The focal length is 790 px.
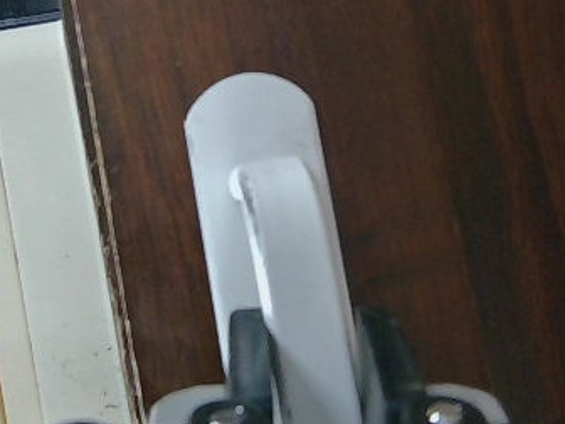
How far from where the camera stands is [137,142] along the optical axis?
0.592 ft

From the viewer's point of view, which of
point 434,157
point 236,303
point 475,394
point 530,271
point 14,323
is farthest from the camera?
point 530,271

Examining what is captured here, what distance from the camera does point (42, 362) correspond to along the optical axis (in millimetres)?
258

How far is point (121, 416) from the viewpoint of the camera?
261 millimetres

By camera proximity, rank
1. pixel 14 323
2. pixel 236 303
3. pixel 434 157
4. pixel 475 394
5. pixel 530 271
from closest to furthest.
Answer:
1. pixel 475 394
2. pixel 236 303
3. pixel 434 157
4. pixel 14 323
5. pixel 530 271

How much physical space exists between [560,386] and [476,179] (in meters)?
0.076

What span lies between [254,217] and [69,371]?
13.5cm

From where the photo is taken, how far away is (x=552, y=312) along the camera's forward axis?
0.280 m

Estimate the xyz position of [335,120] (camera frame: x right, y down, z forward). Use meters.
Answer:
(0.012, -0.022, 0.185)

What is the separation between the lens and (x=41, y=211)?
25.9 centimetres

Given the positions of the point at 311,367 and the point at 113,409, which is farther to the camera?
the point at 113,409

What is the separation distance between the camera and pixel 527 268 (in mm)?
279

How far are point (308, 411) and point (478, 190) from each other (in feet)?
0.503

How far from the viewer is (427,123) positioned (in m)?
0.189

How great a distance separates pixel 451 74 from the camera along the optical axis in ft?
0.910

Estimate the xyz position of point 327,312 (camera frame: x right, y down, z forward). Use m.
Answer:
(0.008, 0.018, 0.147)

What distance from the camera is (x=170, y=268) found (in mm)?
181

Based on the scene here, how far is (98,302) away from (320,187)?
119mm

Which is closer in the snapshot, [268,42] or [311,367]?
[311,367]

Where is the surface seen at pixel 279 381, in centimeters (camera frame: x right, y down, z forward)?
(-0.1, 3.0, 14.4)

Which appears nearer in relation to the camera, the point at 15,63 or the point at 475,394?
the point at 475,394

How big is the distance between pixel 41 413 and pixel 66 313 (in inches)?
1.27

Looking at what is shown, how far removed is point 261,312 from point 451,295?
6.0 centimetres
